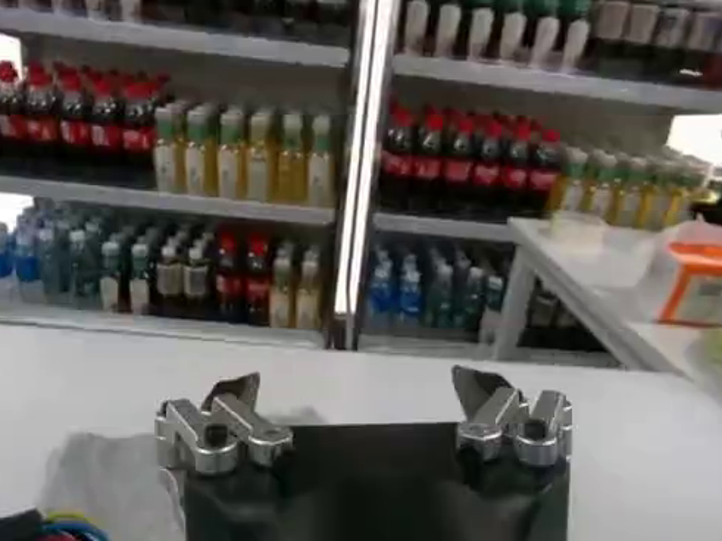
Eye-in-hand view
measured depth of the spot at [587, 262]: 0.834 metres
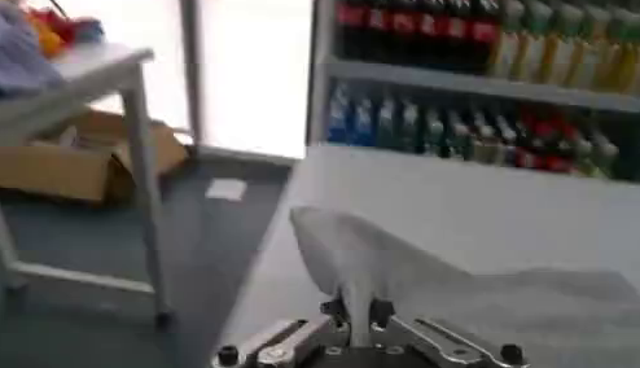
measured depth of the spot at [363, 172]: 0.457 metres
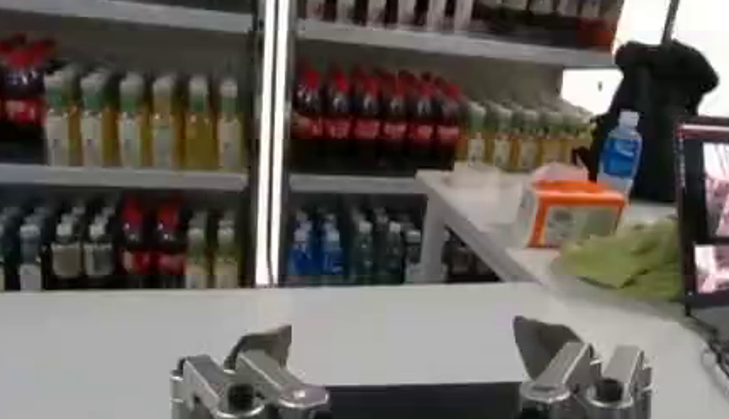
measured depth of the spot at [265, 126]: 1.219 metres
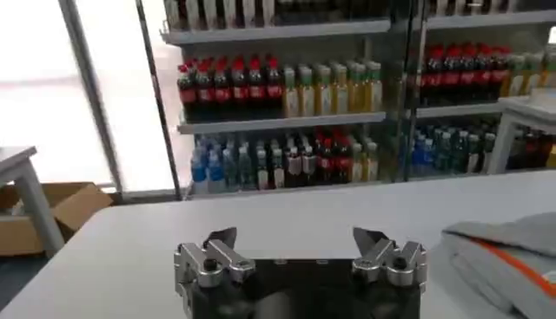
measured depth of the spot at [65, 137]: 1.877 metres
